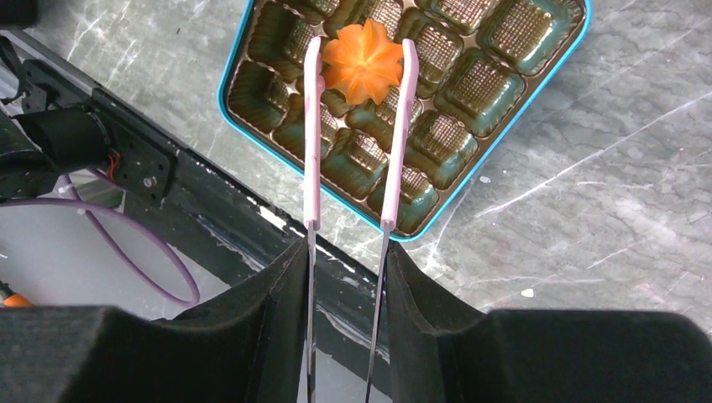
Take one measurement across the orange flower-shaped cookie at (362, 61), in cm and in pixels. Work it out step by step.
Real span: about 3.6 cm
Endpoints: (362, 26), (364, 101)
Span in the image = sqrt((364 - 362)^2 + (101 - 26)^2) = 75 px
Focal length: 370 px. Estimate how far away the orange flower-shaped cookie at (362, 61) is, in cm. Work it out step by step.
Depth = focal length * real span / span in the image = 370 * 3.6 / 75 = 17.8 cm
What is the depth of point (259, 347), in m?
0.073
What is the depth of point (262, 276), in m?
0.100
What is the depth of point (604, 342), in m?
0.031
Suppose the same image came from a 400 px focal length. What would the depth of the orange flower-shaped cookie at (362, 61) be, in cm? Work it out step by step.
Depth = focal length * real span / span in the image = 400 * 3.6 / 75 = 19.2 cm
